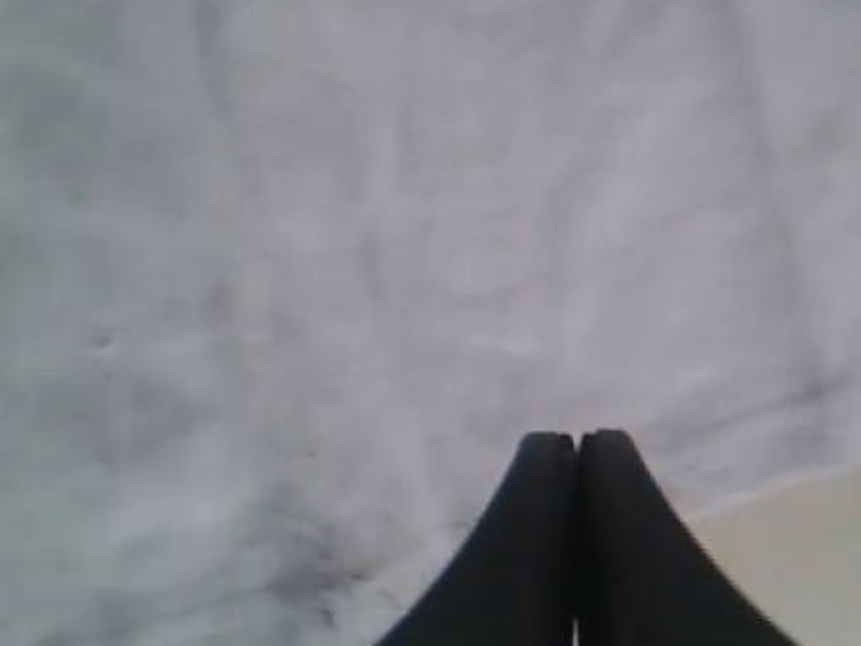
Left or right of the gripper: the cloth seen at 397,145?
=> left
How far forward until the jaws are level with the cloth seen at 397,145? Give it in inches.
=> 4.2
